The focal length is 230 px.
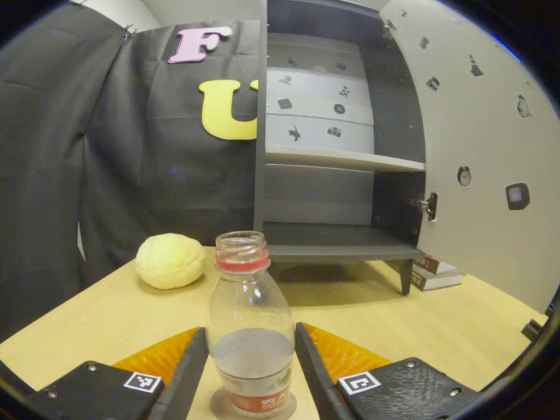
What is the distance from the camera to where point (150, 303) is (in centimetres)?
35.5

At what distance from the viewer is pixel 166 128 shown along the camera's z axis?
67.6 cm

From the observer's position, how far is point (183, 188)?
2.324ft

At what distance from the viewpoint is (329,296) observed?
1.464 ft

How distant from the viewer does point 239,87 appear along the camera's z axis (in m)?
0.71

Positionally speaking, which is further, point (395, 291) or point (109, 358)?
point (395, 291)

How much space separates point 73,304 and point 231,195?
1.956 ft

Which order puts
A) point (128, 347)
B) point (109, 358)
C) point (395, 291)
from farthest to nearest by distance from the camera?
point (395, 291) → point (128, 347) → point (109, 358)

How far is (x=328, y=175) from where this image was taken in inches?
24.70

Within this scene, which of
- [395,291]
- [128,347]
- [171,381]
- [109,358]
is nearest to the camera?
[171,381]

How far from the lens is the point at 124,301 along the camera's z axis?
13.41 inches

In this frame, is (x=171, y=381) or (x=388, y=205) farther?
(x=388, y=205)

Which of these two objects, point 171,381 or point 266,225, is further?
point 266,225

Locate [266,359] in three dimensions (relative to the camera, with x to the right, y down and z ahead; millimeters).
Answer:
(-5, 103, 107)

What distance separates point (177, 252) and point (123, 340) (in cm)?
24.6

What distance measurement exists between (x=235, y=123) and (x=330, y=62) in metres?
0.44

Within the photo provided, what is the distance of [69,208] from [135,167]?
13.04 inches

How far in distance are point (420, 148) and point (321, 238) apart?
0.33m

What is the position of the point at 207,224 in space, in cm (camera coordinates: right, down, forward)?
(-25.0, 5.6, 74.1)

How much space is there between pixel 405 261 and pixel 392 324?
158 mm

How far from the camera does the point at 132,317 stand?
296mm

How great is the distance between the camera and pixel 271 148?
361 mm

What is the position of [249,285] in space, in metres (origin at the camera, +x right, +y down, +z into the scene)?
(-0.017, 0.050, 0.123)
